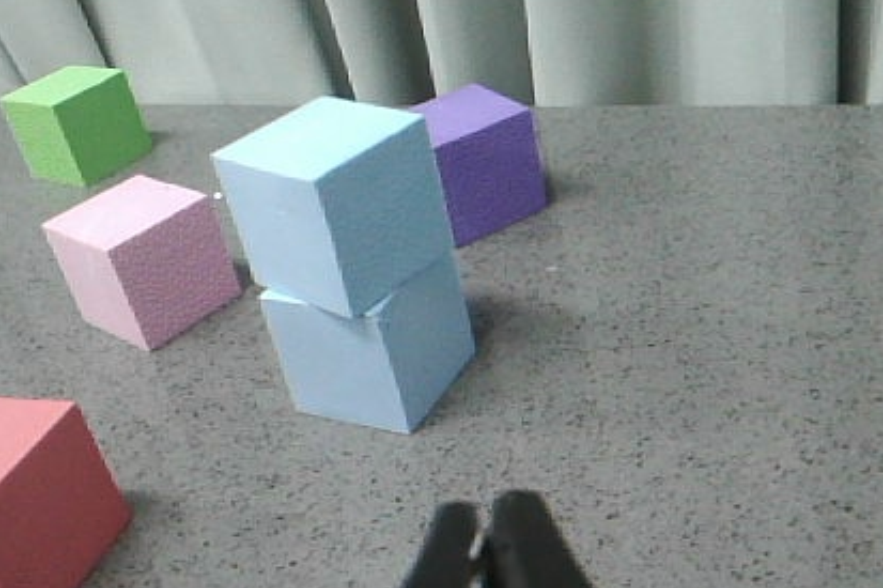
As the camera sees it, how much left or right, up or down, and forward or back does the pink cube at (140, 251) need to travel to get to the purple block at (482, 131)? In cm, please. Right by 16.3 centimetres, up by 6.2 centimetres, forward by 3.3 centimetres.
Does the pink cube at (140, 251) measure wider than 20 centimetres? No.
